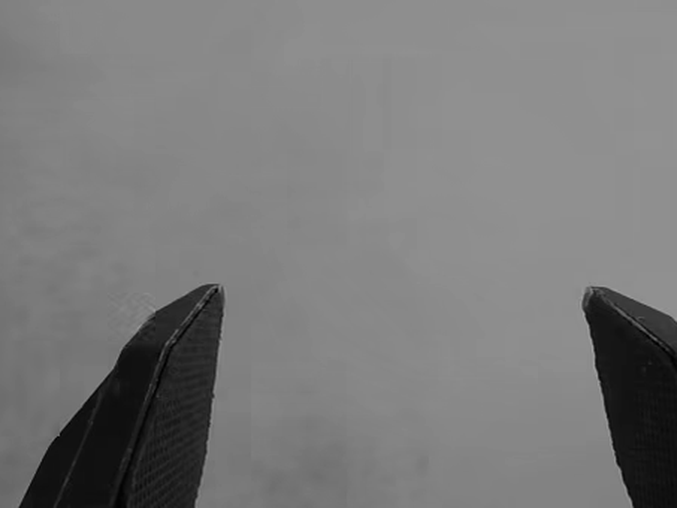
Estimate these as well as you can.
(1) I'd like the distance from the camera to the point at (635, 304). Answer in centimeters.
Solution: about 9.4 cm
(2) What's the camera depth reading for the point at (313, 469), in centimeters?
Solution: about 15.0 cm
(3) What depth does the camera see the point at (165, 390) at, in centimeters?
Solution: about 7.6 cm
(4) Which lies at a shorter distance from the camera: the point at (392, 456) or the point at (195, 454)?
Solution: the point at (195, 454)
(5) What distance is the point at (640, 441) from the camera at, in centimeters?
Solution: about 8.4 cm
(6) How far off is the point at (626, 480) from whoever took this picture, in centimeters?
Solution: about 8.9 cm
